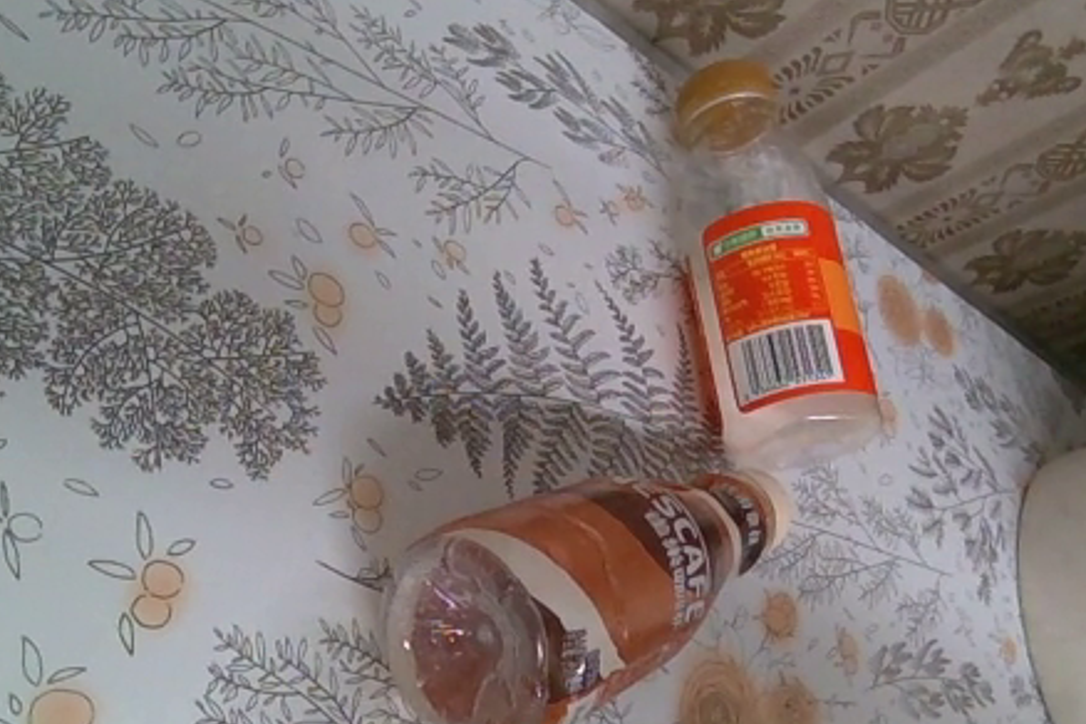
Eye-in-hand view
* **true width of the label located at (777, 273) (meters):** 0.048
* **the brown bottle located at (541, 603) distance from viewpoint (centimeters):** 21.6
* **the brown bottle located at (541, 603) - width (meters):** 0.054
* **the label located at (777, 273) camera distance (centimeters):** 34.2
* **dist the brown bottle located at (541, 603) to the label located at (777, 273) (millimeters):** 181
